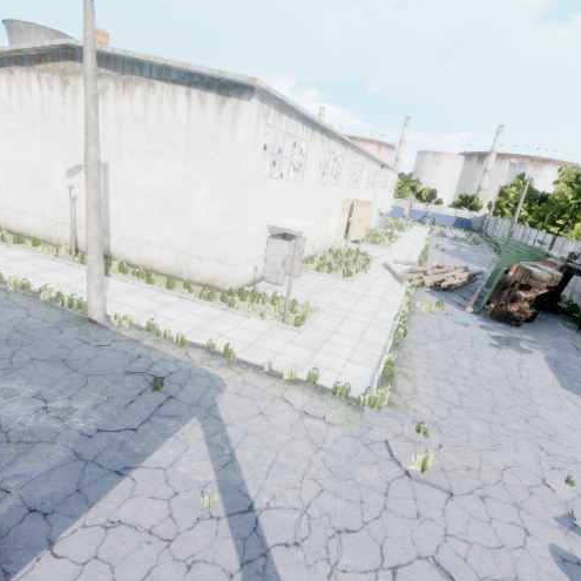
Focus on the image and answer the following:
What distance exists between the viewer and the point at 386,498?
6.64m

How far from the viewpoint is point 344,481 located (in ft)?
22.5

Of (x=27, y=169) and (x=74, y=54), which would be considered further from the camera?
(x=27, y=169)

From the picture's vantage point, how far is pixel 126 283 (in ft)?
51.2

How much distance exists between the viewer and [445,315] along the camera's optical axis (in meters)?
18.2

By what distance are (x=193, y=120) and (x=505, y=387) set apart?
1471 centimetres

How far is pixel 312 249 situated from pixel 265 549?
21.8 m

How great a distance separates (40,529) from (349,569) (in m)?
4.45

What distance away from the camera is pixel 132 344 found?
420 inches

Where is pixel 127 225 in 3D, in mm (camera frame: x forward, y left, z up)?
(17363, 7528, 2932)

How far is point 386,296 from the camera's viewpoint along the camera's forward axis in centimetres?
1989

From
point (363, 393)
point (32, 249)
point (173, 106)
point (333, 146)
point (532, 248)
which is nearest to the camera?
point (363, 393)

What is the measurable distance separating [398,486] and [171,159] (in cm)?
1447

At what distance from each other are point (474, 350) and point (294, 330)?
23.1 feet

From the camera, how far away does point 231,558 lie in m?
5.13

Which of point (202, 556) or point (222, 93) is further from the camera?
point (222, 93)

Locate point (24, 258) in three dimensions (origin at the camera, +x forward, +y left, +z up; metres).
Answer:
(16.66, 11.89, 1.38)

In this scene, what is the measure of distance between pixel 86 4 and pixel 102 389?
30.2ft

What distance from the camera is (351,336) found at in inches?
544

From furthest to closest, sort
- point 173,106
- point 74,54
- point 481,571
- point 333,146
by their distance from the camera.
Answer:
point 333,146, point 74,54, point 173,106, point 481,571

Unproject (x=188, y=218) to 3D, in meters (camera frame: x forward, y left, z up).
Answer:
(16.12, 4.37, 3.01)

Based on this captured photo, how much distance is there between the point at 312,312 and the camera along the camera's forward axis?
15643 millimetres

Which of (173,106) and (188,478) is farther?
(173,106)
